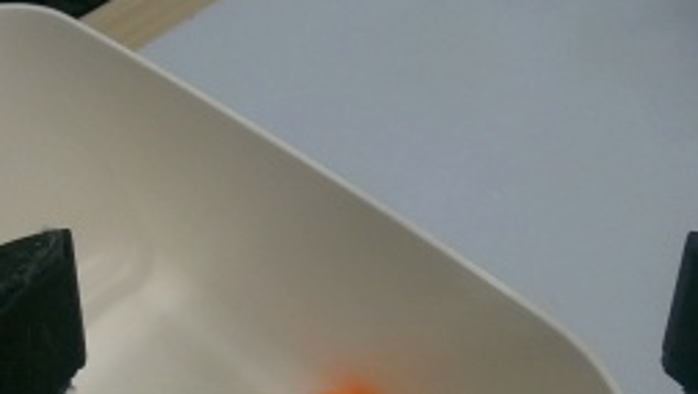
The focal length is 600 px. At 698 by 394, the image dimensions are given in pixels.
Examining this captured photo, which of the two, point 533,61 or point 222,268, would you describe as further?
point 533,61

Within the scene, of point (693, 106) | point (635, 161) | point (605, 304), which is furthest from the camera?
point (693, 106)

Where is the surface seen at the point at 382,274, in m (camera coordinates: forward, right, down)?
(0.178, 0.010, 0.023)

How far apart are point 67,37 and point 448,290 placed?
0.530 ft

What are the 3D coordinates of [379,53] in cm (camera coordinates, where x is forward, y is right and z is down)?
(43.8, 2.1, -10.3)

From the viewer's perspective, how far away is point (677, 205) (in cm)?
35.4

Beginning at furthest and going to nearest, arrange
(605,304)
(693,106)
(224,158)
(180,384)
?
1. (693,106)
2. (605,304)
3. (180,384)
4. (224,158)

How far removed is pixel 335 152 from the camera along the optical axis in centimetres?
37.7

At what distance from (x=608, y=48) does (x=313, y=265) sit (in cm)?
33.7

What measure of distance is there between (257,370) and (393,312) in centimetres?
11.9

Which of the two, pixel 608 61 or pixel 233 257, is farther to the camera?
pixel 608 61

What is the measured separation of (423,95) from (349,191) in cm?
26.3

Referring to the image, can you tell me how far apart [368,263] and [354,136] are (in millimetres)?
215

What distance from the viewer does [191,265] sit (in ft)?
0.978

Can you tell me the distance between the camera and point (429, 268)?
0.159 m

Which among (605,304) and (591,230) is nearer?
(605,304)

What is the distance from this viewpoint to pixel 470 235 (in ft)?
1.113

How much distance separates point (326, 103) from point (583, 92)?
0.174m

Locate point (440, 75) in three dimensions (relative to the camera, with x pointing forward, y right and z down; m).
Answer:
(0.424, 0.063, -0.084)

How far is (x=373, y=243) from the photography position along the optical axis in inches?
6.71

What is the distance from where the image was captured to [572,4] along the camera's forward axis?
1.574 feet

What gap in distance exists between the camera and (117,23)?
48.0cm

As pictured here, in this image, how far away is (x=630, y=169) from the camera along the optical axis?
0.371 metres
